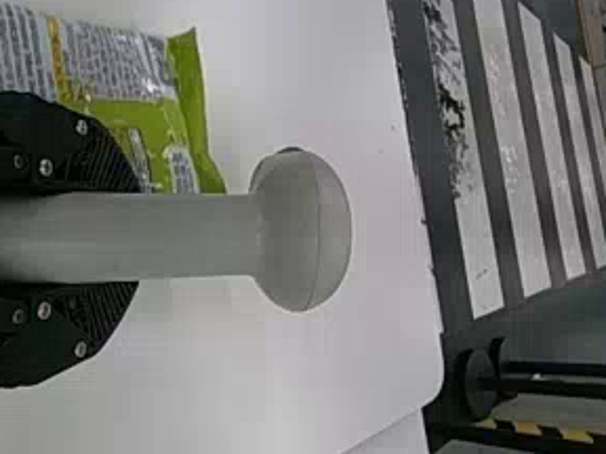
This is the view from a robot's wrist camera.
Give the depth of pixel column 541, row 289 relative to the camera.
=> about 3.10 m
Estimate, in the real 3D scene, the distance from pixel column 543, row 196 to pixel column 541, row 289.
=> about 0.74 m
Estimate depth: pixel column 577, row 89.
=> about 4.79 m
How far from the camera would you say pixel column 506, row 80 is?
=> about 3.23 m
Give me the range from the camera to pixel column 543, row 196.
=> about 3.43 m
